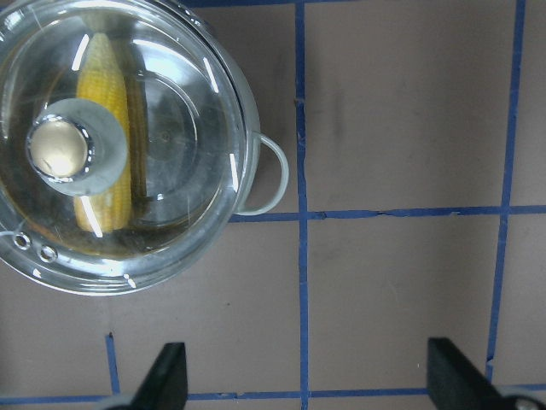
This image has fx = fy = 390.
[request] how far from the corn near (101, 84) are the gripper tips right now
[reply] 31 cm
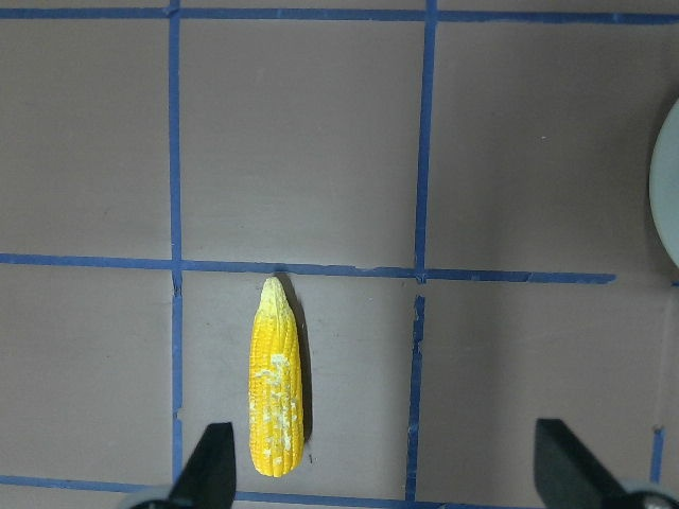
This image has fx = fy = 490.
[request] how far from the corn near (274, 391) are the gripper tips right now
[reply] 32 cm
